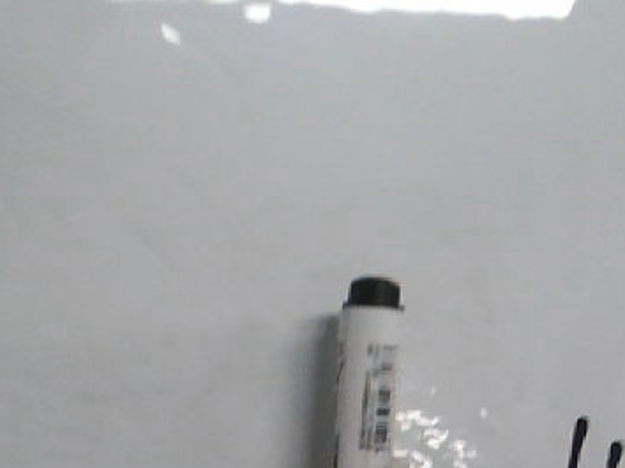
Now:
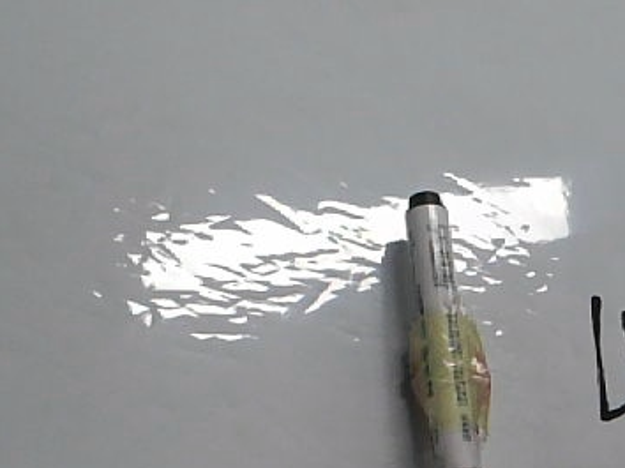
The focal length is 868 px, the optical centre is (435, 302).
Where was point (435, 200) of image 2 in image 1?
[388, 298]
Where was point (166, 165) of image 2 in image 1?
out of view
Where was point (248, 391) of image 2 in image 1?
out of view
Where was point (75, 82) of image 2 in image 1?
out of view
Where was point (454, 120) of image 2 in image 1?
[448, 129]
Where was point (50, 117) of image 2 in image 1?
out of view
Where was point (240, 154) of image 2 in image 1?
[103, 156]
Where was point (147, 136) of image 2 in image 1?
out of view
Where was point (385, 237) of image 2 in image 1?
[309, 314]
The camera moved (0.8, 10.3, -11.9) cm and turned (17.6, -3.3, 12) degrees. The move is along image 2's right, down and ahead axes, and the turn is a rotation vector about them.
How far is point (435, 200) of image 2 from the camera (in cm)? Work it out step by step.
Match in image 1: (388, 298)
Lens distortion: small
Corrected for the turn = (388, 298) rotated by (-17.6, 3.3, -12) degrees = (466, 576)
Disparity in y = 576 - 200 = 376 px
Pixels from centre = 576 - 302 = 274 px
Depth = (focal length * move down - pixels from centre * move ahead) / disparity = (868 * 10.3 - 274 * (-11.9)) / 376 = (8940.4 - (-3260.6)) / 376 = 12201 / 376 = 32.4 cm
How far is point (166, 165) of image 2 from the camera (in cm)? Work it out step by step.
Match in image 1: out of view, so can't triangulate
Estimated depth: about 32.3 cm
